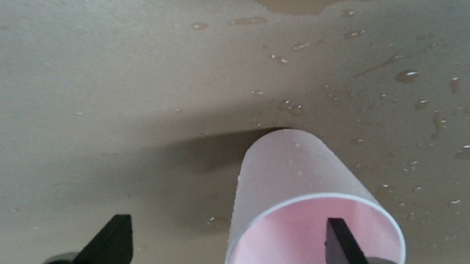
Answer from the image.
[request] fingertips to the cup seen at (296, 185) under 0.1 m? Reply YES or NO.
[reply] YES
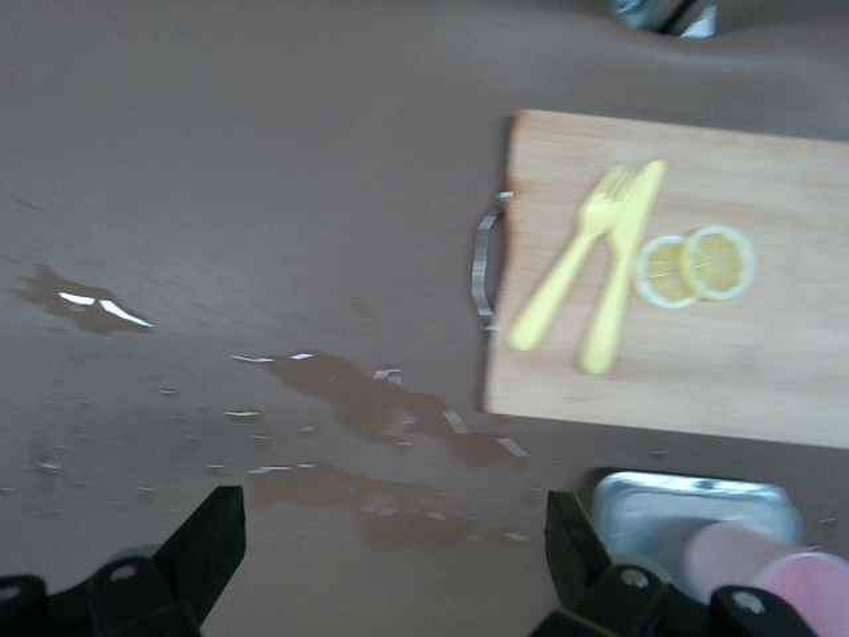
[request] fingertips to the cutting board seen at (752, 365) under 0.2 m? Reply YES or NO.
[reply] NO
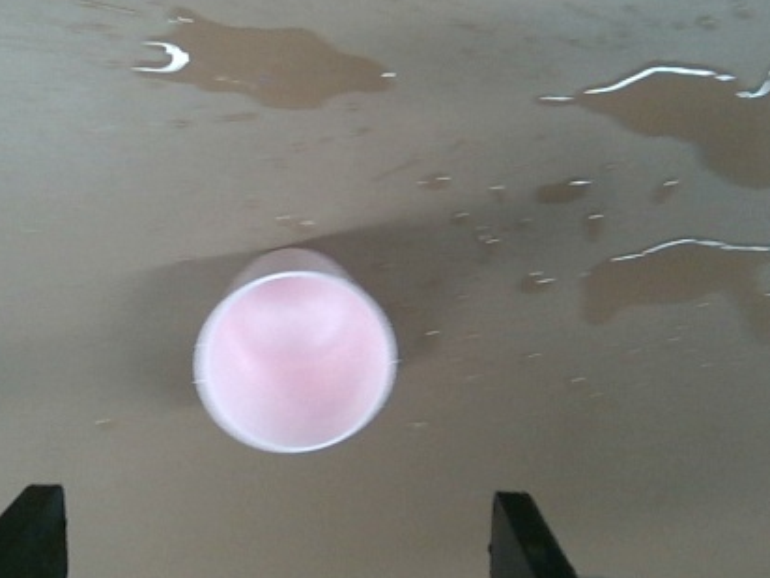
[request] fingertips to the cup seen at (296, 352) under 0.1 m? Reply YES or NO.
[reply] NO
